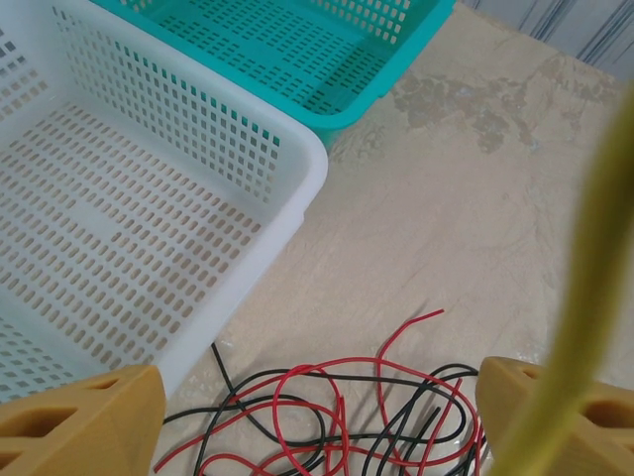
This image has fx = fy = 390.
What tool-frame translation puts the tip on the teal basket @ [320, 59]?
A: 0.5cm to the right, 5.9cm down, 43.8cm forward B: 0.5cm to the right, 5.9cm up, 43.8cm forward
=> B
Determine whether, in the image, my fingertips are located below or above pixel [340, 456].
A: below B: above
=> B
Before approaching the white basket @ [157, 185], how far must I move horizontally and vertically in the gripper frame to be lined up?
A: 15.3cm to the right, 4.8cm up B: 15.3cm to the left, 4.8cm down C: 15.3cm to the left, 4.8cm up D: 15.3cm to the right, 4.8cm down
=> B
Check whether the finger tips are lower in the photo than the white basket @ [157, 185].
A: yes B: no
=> A
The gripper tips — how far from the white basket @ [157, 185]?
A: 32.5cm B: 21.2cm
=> A
